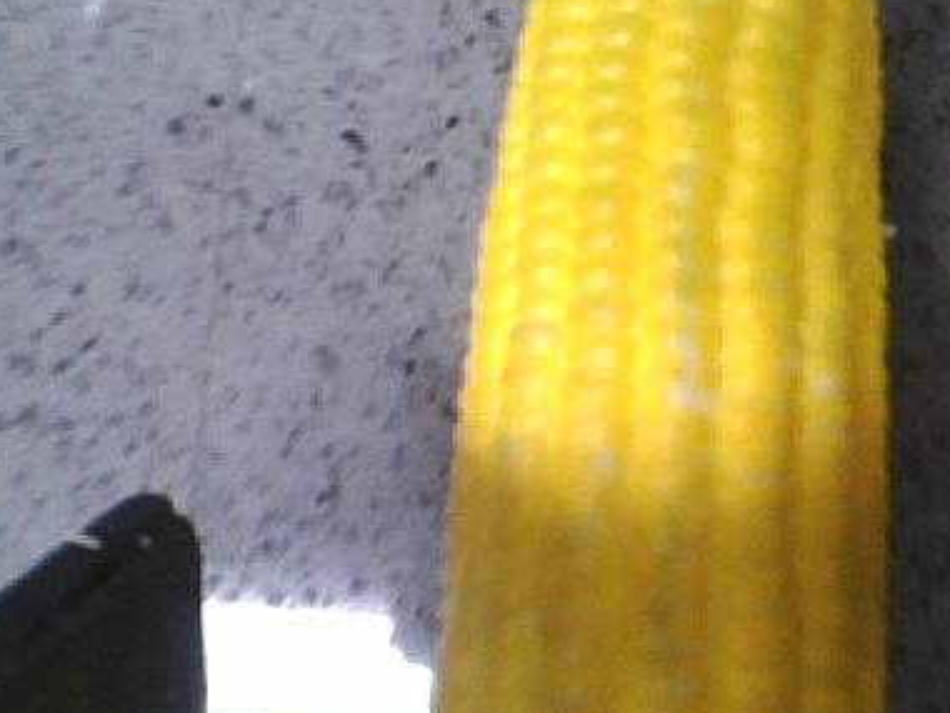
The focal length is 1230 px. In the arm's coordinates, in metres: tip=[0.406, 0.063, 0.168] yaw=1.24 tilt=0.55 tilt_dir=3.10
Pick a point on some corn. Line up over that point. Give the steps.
Corn: pixel (663, 686)
Spot straight below the gripper: (611, 576)
Error right in the image ≈ 0.005 m
Error up in the image ≈ -0.010 m
Image right, in the arm's axes = (cos(yaw), sin(yaw)) = (cos(1.24), sin(1.24)) = (0.325, 0.946)
Image up, in the arm's axes = (-sin(yaw), cos(yaw)) = (-0.946, 0.325)
Move = error right × image right + error up × image up = 0.005 × (0.325, 0.946) + (-0.010) × (-0.946, 0.325) = (0.011, 0.001) m
Target = tip + move = (0.406, 0.063) + (0.011, 0.001) = (0.417, 0.064) m
Distance to move = √(0.011² + 0.001²) = 0.011 m
Lined up already (within 0.02 m)? 0.011 < 0.02, so yes
